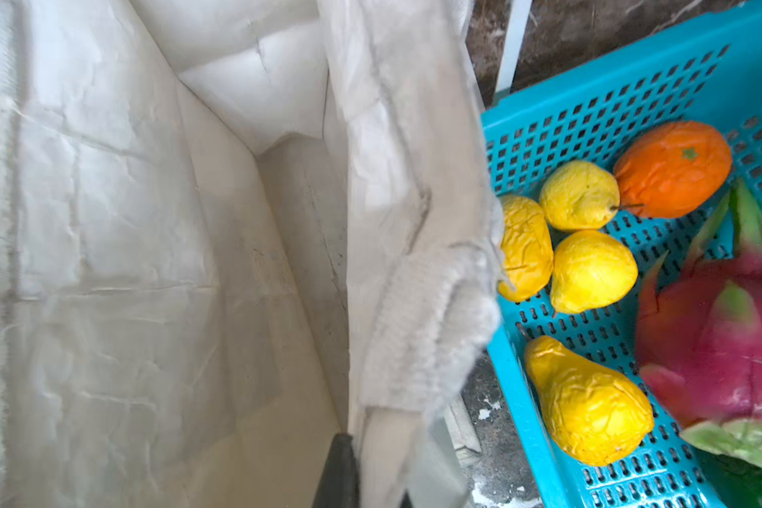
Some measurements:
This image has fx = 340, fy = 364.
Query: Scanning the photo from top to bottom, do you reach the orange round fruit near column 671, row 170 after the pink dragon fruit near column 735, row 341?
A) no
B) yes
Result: A) no
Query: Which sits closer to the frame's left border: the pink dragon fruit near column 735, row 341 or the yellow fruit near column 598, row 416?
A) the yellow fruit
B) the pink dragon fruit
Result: A) the yellow fruit
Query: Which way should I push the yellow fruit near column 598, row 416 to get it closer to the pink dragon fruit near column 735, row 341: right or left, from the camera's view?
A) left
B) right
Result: B) right
